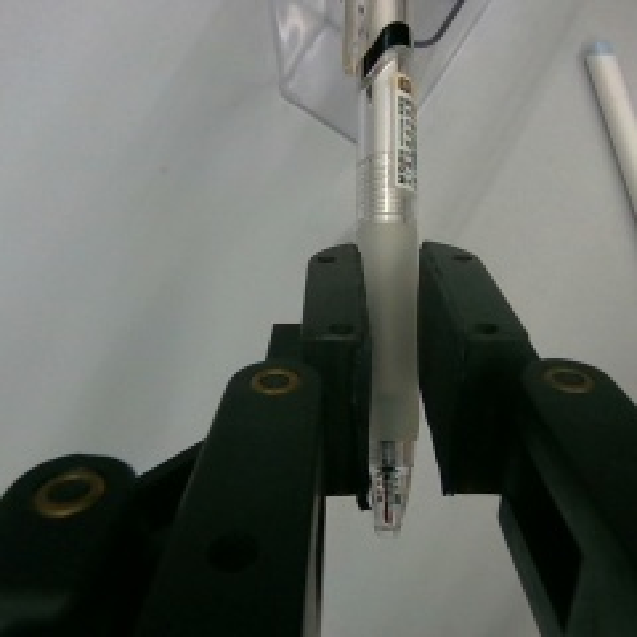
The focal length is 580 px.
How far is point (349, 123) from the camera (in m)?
0.268
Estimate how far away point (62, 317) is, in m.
0.258
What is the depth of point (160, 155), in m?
0.263
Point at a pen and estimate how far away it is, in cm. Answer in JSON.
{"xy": [383, 200], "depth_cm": 10.8}
